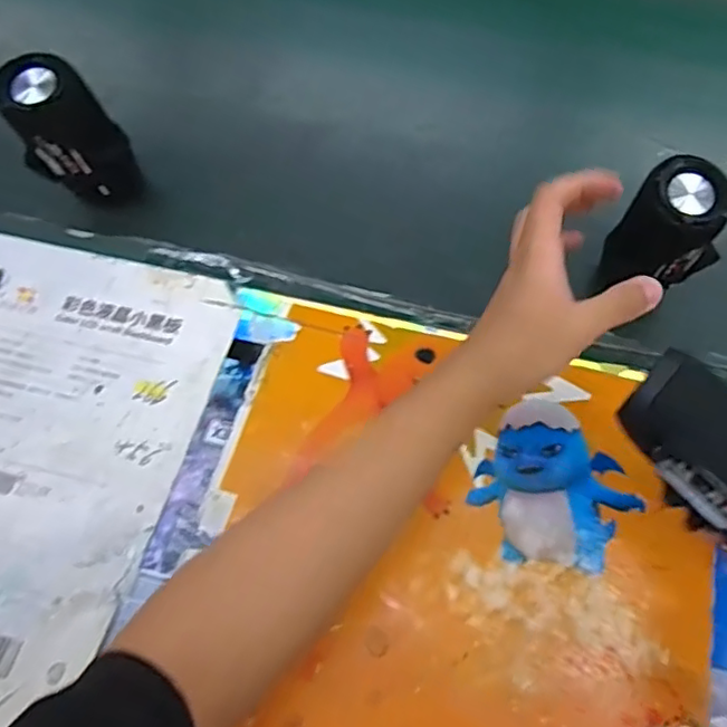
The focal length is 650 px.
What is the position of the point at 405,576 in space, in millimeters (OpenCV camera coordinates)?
(34, 150, 486)

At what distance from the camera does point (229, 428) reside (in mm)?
540

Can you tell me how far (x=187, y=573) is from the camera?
1.307ft

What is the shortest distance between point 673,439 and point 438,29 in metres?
0.678

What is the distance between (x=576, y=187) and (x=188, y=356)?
346mm

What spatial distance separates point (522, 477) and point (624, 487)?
78 mm

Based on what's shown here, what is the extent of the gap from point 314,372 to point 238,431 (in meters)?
0.074

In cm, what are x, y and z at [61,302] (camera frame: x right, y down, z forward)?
(-25.8, -5.8, 59.7)

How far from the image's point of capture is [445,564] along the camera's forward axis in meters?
0.486

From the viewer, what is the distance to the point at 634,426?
376mm

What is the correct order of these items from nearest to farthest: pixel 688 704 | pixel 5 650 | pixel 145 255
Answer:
pixel 688 704 < pixel 5 650 < pixel 145 255

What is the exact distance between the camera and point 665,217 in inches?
17.24

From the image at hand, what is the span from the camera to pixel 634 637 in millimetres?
456

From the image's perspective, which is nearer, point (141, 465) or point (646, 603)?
point (646, 603)

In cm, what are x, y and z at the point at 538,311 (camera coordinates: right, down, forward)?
(10.8, -3.3, 38.0)

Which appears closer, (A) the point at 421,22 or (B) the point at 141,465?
(B) the point at 141,465

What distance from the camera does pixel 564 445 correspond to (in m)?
0.504

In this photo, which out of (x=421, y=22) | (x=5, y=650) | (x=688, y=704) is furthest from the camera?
(x=421, y=22)

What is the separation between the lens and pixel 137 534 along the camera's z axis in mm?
517

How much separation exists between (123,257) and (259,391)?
0.189m

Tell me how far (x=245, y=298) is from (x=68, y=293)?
154mm

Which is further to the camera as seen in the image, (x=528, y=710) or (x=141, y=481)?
(x=141, y=481)

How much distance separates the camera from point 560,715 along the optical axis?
1.454 ft
